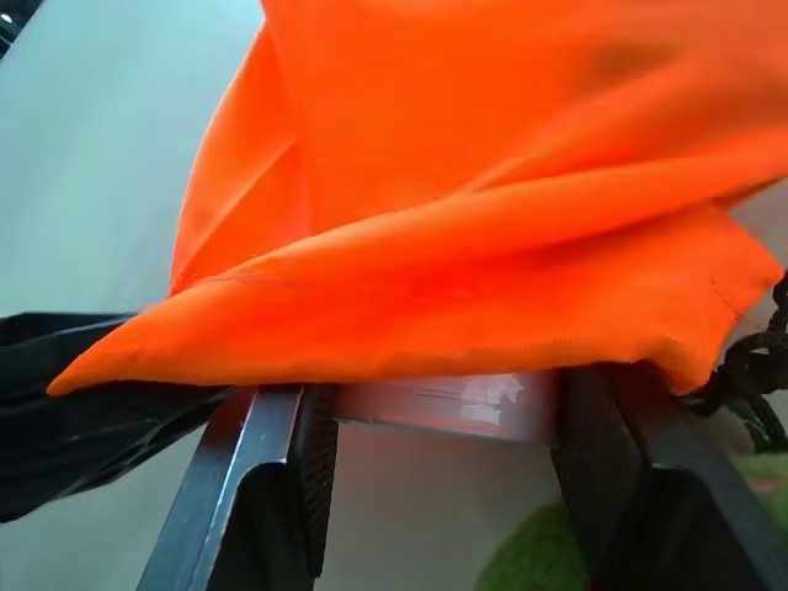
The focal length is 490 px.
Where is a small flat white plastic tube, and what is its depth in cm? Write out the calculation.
Pixel: (448, 404)
Opposite edges: (337, 408), (554, 408)
Apparent size = 554 - 337 = 217 px
Actual size ≈ 3.4 cm
Distance = focal length × actual size / apparent size = 490 × 3.4 / 217 = 7.7 cm
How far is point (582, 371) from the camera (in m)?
0.07
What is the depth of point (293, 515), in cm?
6.4
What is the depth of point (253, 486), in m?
0.06
